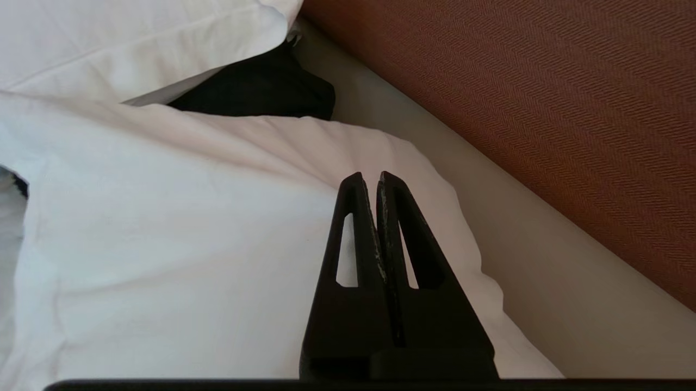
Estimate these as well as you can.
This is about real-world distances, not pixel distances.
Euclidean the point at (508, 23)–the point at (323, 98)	0.33 m
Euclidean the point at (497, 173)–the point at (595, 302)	0.18 m
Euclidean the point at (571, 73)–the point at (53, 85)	0.49 m
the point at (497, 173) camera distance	0.45 m
